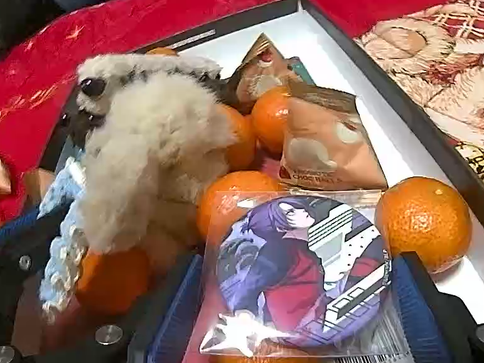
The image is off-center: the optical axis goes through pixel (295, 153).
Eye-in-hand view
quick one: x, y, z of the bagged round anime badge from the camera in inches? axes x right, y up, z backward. (0.1, -1.3, -4.4)
